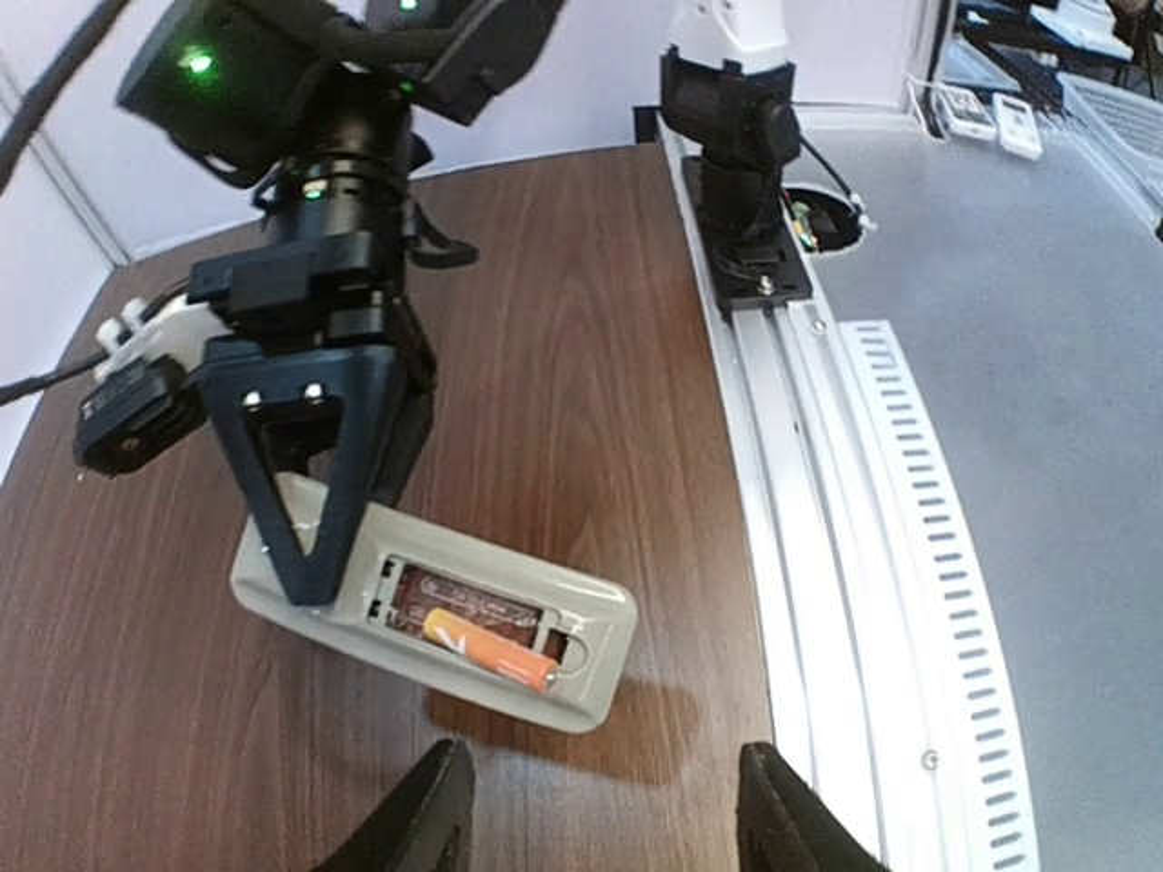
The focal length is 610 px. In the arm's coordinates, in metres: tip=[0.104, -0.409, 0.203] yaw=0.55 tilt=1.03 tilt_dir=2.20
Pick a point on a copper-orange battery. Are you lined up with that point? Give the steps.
Copper-orange battery: pixel (498, 654)
Going straight down, the gripper lands at: (656, 801)
Gap right in the picture ≈ -0.037 m
Gap up in the picture ≈ 0.037 m
Picture right, in the arm's axes = (cos(yaw), sin(yaw)) = (cos(0.55), sin(0.55)) = (0.853, 0.523)
Picture up, in the arm's axes = (-sin(yaw), cos(yaw)) = (-0.523, 0.853)
Move = gap right · picture right + gap up · picture up = -0.037 · (0.853, 0.523) + 0.037 · (-0.523, 0.853) = (-0.051, 0.012) m
Goal = tip + move = (0.104, -0.409) + (-0.051, 0.012) = (0.053, -0.397) m
Distance to move = √((-0.051)² + 0.012²) = 0.052 m
Lined up (within 0.02 m)? 0.052 ≥ 0.02, so no
